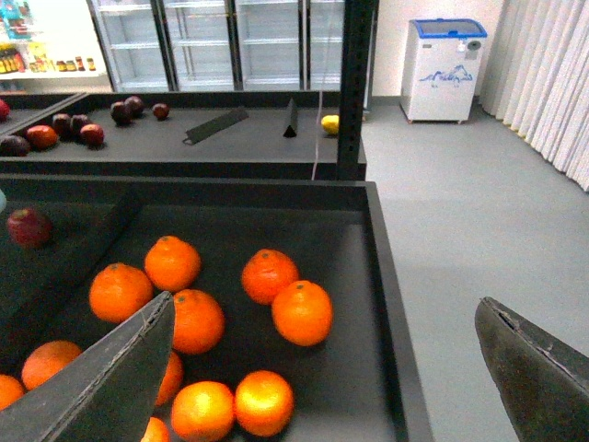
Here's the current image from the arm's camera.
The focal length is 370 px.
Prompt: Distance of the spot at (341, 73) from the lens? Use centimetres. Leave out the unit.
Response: 76.8

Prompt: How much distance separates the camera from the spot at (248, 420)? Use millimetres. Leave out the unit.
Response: 430

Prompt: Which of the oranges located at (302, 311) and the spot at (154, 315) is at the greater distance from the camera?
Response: oranges located at (302, 311)

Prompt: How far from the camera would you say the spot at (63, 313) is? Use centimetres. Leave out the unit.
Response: 65.0

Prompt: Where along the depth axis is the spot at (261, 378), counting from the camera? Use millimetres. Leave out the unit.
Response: 465

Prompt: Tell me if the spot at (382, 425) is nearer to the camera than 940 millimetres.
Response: yes

